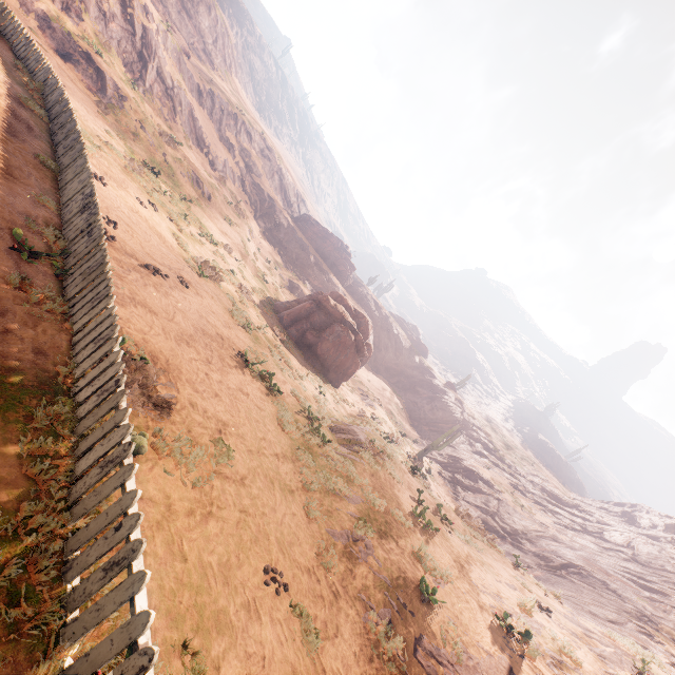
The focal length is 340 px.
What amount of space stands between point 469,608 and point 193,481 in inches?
301

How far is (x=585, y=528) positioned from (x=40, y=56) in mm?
54659

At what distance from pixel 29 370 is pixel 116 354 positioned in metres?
0.96

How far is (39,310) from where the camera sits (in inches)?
199

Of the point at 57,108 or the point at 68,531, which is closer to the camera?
the point at 68,531

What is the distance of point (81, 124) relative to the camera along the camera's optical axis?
14.6 m

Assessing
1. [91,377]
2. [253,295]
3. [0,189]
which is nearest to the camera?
[91,377]

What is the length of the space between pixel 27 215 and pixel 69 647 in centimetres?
748

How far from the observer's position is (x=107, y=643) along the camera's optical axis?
2.51 meters

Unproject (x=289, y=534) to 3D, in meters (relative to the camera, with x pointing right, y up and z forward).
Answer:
(-0.92, -3.79, 6.50)

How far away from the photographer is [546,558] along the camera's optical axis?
2469 cm

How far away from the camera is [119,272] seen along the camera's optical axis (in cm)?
805

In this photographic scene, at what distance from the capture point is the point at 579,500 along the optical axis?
157 ft

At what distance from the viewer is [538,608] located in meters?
10.3

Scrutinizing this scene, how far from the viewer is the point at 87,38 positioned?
2216 cm

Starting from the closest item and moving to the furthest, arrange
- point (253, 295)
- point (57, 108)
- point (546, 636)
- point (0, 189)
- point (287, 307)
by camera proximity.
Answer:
point (0, 189), point (546, 636), point (57, 108), point (253, 295), point (287, 307)

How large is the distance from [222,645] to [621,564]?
39.3m

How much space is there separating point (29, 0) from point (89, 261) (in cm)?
2602

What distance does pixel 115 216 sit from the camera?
1077 cm

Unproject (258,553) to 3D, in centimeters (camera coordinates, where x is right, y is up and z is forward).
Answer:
(-126, -346, 542)

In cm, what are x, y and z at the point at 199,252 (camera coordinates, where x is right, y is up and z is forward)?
(-707, 436, 1734)

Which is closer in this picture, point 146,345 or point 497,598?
point 146,345

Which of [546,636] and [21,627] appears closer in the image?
[21,627]
